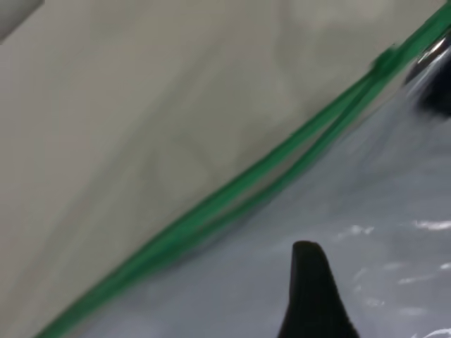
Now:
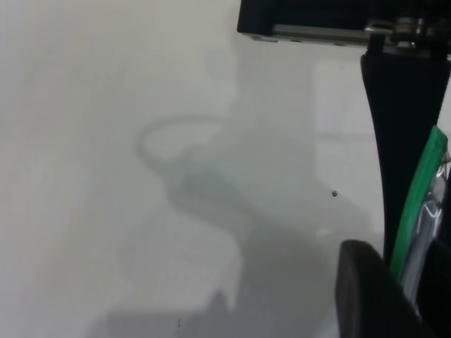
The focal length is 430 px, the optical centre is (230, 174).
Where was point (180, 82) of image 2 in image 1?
[326, 49]
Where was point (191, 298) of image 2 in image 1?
[285, 240]
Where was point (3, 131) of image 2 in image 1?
[168, 56]
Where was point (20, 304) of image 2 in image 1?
[150, 199]
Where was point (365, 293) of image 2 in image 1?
on the gripper
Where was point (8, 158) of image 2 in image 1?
[167, 79]
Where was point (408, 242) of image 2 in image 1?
moved
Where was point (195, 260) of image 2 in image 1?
[297, 210]
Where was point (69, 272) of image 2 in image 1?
[193, 186]
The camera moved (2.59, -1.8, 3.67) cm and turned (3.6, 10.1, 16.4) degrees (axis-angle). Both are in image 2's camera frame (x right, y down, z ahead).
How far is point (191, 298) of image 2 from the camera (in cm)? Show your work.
In image 1: (285, 240)
Lens distortion: small
Without the rotation = (285, 240) rotated by (-3.6, -10.1, -16.4) degrees = (230, 259)
Parallax in x = 230 - 191 = 39 px
Pixels from centre = 230 - 230 = 0 px
Depth = (focal length × move right - pixels from centre × move ahead) / parallax = (430 × 2.59 - 0 × 3.67) / 39 = (1113.7 - 0) / 39 = 1113.7 / 39 = 28.6 cm
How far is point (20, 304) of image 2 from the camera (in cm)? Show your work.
In image 1: (150, 199)
Lens distortion: small
Without the rotation = (150, 199) rotated by (-3.6, -10.1, -16.4) degrees = (83, 262)
Parallax in x = 83 - 20 = 63 px
Pixels from centre = 83 - 230 = -147 px
Depth = (focal length × move right - pixels from centre × move ahead) / parallax = (430 × 2.59 - (-147) × 3.67) / 63 = (1113.7 - (-539.49)) / 63 = 1653.19 / 63 = 26.2 cm
